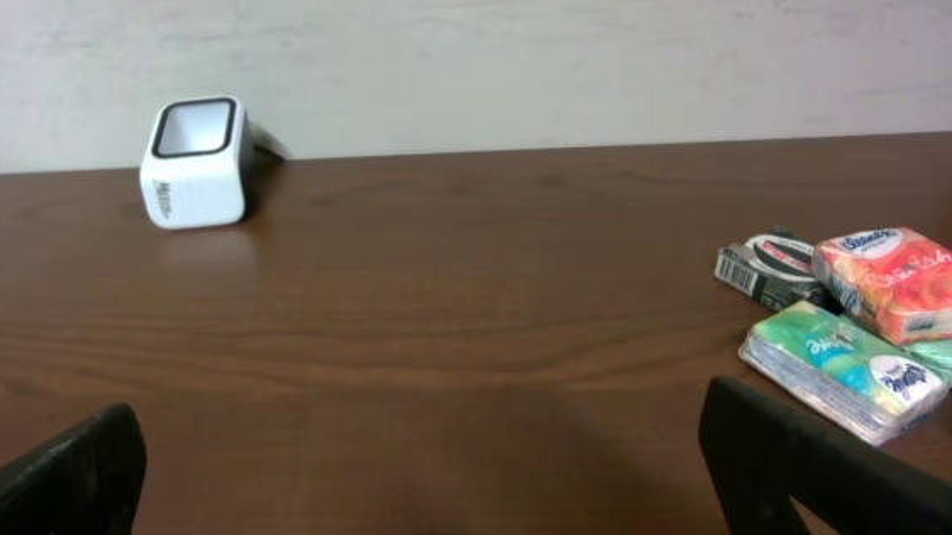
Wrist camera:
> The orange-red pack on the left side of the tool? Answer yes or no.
no
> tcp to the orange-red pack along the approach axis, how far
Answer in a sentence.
The approach depth from the fingertips to the orange-red pack is about 20.3 cm.
